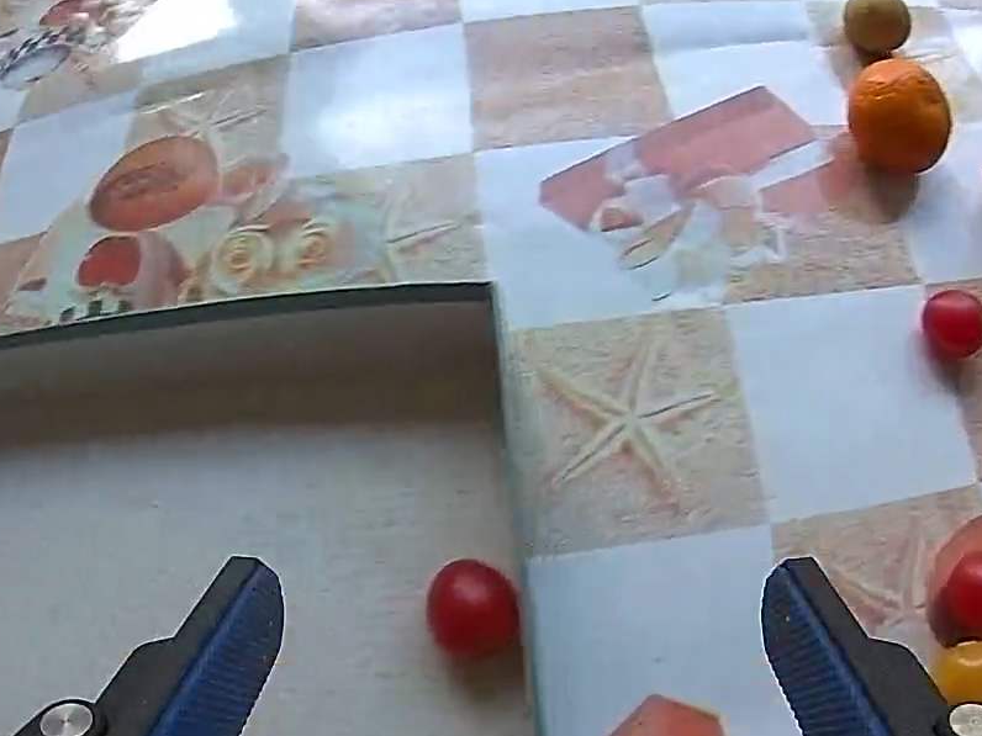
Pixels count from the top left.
quick check: the small red tomato located at (468,609) or the tan round fruit located at (872,19) closer to cam?
small red tomato

How wide is the small red tomato located at (468,609), for grasping purposes (m)? Leave out the unit.
0.021

